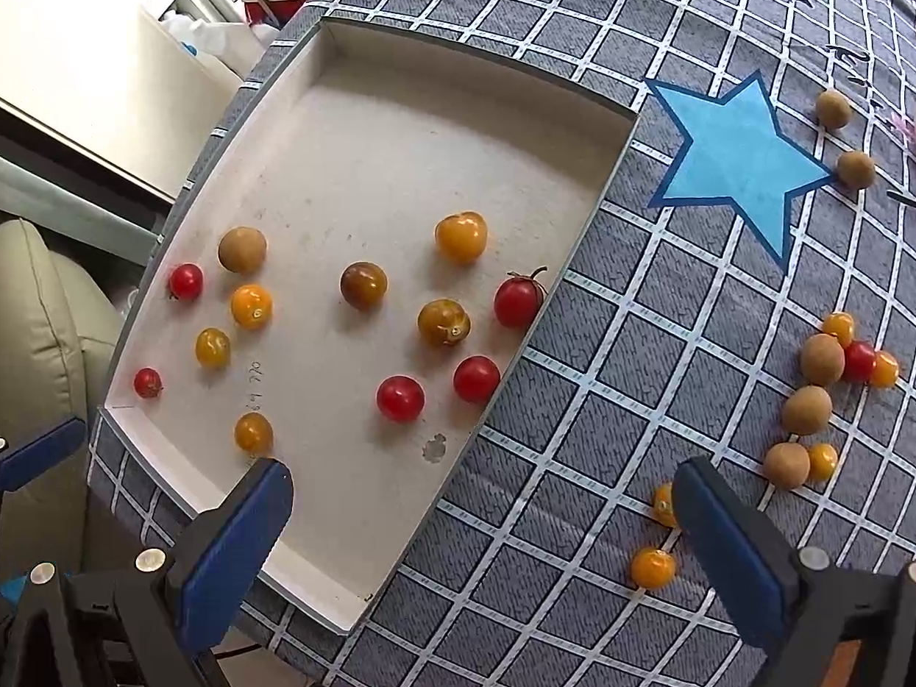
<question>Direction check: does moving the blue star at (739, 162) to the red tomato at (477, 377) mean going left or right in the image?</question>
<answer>left</answer>
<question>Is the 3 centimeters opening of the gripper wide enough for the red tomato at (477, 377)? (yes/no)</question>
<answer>Yes.</answer>
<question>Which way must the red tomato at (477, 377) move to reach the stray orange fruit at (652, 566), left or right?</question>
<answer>right</answer>
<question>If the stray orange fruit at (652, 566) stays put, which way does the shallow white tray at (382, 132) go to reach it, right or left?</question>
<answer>right</answer>
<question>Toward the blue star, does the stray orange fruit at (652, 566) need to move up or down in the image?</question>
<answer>up</answer>
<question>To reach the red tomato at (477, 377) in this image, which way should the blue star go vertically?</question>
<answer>down</answer>
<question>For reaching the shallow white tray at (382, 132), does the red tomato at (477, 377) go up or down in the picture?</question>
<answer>up</answer>
